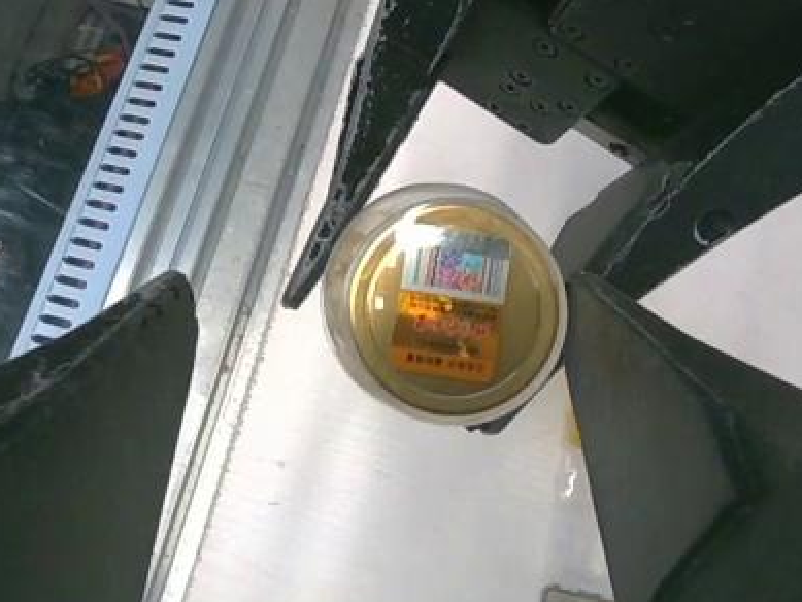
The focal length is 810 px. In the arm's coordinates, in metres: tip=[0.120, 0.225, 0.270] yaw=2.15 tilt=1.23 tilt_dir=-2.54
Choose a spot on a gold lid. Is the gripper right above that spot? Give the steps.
Gold lid: at (446, 302)
Going straight down, the gripper lands at: (378, 292)
Offset right in the picture ≈ 0.013 m
Offset up in the picture ≈ -0.005 m
Picture right, in the arm's axes = (cos(yaw), sin(yaw)) = (cos(2.15), sin(2.15)) = (-0.547, 0.837)
Picture up, in the arm's axes = (-sin(yaw), cos(yaw)) = (-0.837, -0.547)
Move = offset right · picture right + offset up · picture up = 0.013 · (-0.547, 0.837) + (-0.005) · (-0.837, -0.547) = (-0.003, 0.014) m
New position = tip + move = (0.120, 0.225) + (-0.003, 0.014) = (0.117, 0.239) m
Distance to move = √((-0.003)² + 0.014²) = 0.014 m
Lined up (within 0.02 m)? 0.014 < 0.02, so yes
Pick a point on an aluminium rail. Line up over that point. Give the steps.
Aluminium rail: at (240, 27)
Going straight down, the gripper lands at: (378, 292)
Offset right in the picture ≈ -0.101 m
Offset up in the picture ≈ 0.222 m
Picture right, in the arm's axes = (cos(yaw), sin(yaw)) = (cos(2.15), sin(2.15)) = (-0.547, 0.837)
Picture up, in the arm's axes = (-sin(yaw), cos(yaw)) = (-0.837, -0.547)
Move = offset right · picture right + offset up · picture up = -0.101 · (-0.547, 0.837) + 0.222 · (-0.837, -0.547) = (-0.131, -0.206) m
New position = tip + move = (0.120, 0.225) + (-0.131, -0.206) = (-0.011, 0.019) m
Distance to move = √((-0.131)² + (-0.206)²) = 0.244 m
Lined up to begin with (within 0.02 m)? 0.244 ≥ 0.02, so no
